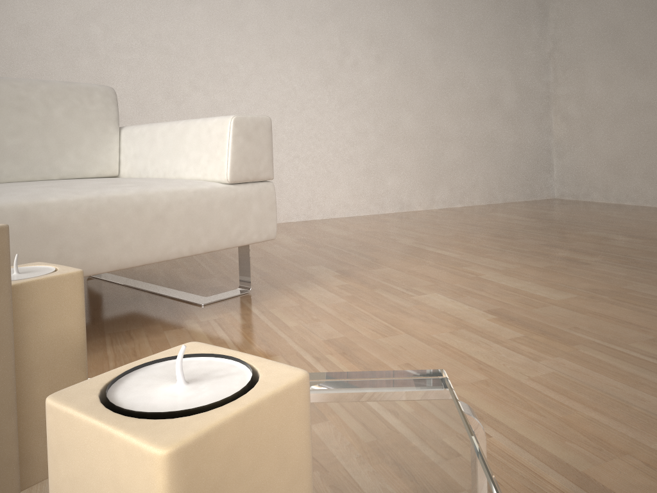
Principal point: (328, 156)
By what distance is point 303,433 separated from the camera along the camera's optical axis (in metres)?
0.20

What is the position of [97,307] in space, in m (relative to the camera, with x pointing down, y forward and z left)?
(0.47, 1.74, 0.71)

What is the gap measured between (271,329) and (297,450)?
1328mm

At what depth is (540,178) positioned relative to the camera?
451cm

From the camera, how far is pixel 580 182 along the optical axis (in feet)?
14.2

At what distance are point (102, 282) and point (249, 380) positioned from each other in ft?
6.89

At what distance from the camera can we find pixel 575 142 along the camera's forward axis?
4.36 metres

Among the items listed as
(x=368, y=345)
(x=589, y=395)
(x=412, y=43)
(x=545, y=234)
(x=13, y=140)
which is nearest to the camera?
(x=589, y=395)

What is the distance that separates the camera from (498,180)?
171 inches

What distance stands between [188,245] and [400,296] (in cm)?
67

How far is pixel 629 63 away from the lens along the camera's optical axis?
12.8 feet

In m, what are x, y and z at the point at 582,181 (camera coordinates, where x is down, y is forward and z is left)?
(0.19, 4.31, -1.95)

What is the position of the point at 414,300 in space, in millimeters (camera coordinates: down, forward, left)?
(435, 1703, -262)

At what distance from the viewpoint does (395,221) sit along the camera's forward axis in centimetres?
349

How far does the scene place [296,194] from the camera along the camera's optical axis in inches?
145

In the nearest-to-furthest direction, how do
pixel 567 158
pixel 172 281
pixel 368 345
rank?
pixel 368 345, pixel 172 281, pixel 567 158

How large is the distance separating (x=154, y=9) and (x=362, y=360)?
2.70 metres

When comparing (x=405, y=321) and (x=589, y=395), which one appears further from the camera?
(x=405, y=321)

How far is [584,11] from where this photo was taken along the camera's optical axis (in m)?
4.24

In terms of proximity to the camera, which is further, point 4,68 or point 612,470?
point 4,68

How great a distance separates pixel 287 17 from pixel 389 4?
772 mm

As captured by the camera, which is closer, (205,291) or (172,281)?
(205,291)

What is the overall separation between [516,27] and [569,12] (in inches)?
16.4
